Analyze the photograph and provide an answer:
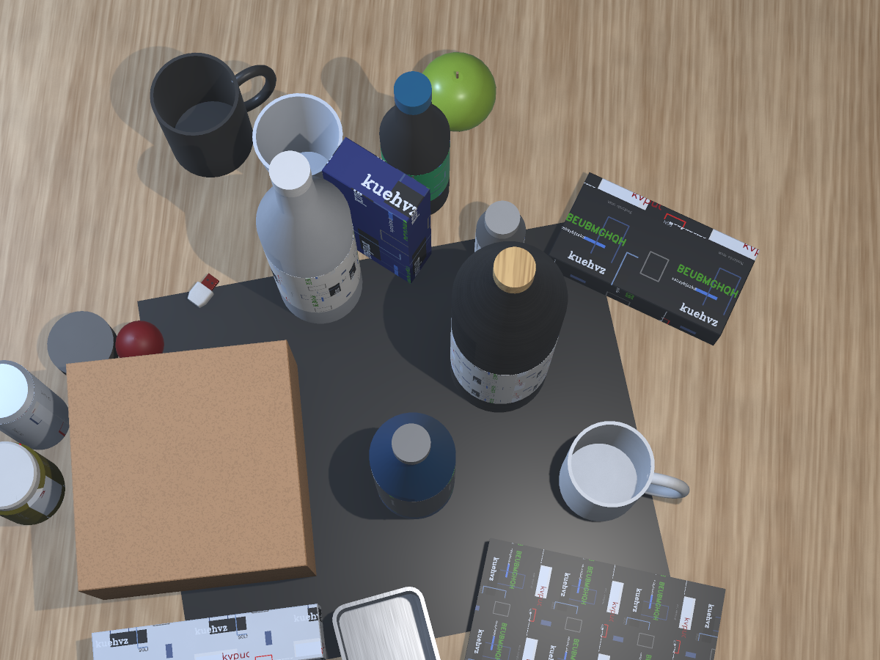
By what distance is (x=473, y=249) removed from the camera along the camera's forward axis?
1.41m

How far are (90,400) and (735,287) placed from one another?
0.57m

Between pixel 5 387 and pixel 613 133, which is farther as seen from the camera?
pixel 613 133

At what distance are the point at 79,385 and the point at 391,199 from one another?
30.6cm

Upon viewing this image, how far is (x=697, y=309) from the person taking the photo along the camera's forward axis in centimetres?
135.5

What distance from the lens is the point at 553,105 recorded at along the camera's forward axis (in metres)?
1.44

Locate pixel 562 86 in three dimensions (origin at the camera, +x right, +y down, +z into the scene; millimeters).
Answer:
(116, -230, 1449)

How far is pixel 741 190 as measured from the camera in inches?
56.04

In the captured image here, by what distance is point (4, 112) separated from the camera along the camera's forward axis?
4.734 feet

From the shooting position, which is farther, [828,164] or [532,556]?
[828,164]

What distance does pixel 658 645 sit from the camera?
4.252 feet

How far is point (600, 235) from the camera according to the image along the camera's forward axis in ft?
4.50

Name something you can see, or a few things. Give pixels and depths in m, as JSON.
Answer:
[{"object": "bottle", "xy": [309, 241], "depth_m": 1.190}, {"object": "ball", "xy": [139, 339], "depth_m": 1.345}]

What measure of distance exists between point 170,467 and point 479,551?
281 millimetres

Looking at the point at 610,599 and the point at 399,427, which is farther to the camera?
the point at 610,599

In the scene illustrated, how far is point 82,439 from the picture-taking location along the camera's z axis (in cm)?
126.6

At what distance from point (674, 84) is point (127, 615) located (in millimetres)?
700

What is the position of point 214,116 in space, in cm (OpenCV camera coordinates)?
(-21.2, -20.0, 143.7)
